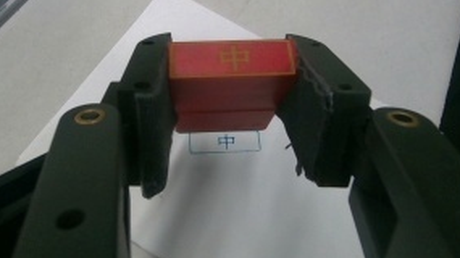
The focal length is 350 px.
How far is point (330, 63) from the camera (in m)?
0.087
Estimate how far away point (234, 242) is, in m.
0.131
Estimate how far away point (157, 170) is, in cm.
8.4
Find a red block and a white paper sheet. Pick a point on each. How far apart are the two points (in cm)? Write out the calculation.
Red block: at (233, 76), depth ≈ 8.3 cm
White paper sheet: at (252, 229), depth ≈ 13.4 cm
Offset across the image ≈ 5.7 cm
Depth offset = 13.4 − 8.3 = 5.1 cm
Straight-line distance = √(offset across the image² + depth offset²) = √(5.7² + 5.1²) = 7.6 cm
